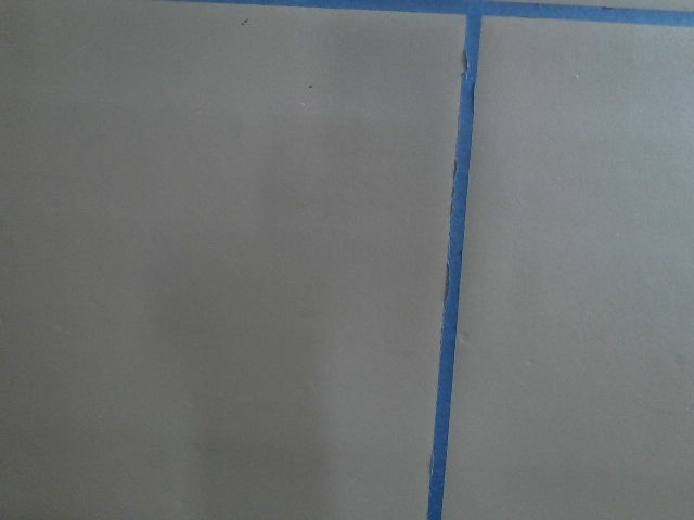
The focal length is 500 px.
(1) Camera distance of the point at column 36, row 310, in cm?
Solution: 37cm
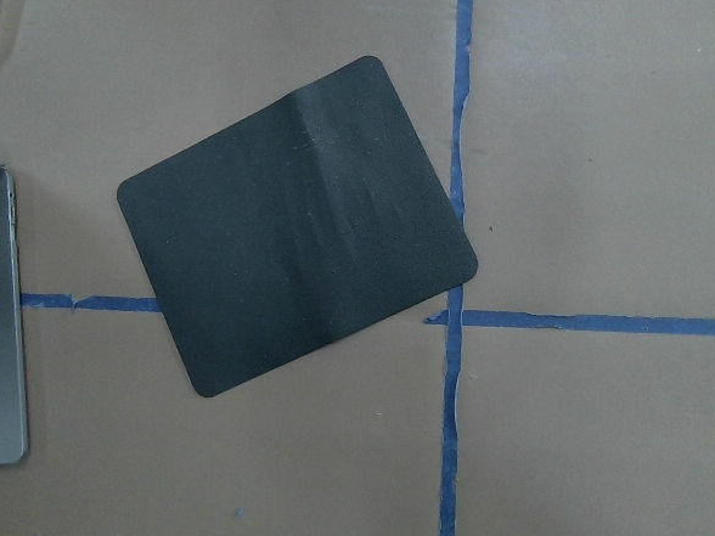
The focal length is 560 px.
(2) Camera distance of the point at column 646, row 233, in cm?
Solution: 35cm
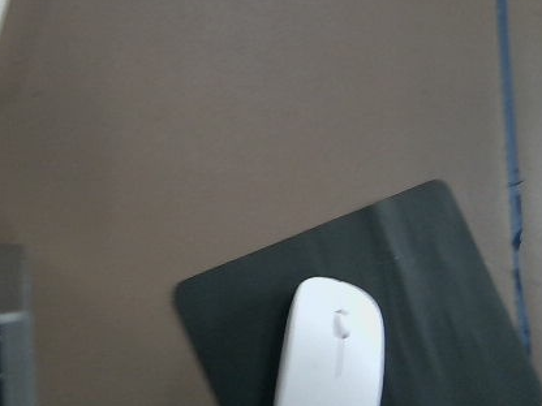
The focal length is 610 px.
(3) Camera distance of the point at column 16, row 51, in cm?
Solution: 34cm
